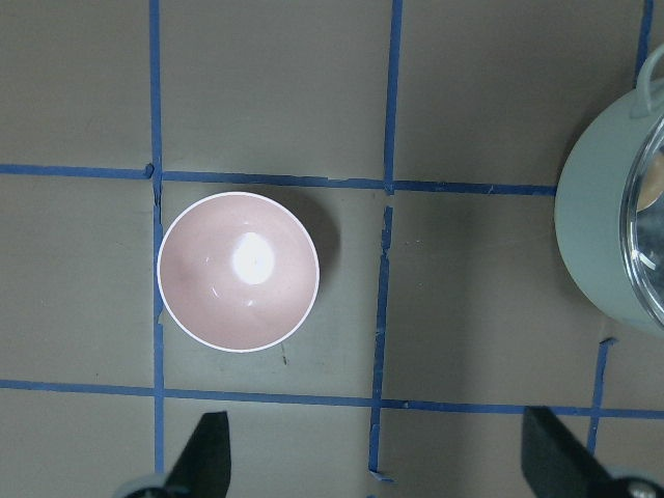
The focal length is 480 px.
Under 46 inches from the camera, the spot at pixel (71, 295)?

yes

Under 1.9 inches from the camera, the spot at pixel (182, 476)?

no

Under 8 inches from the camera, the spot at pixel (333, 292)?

no

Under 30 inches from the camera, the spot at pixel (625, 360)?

yes

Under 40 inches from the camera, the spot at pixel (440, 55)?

yes

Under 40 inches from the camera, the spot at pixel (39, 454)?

yes

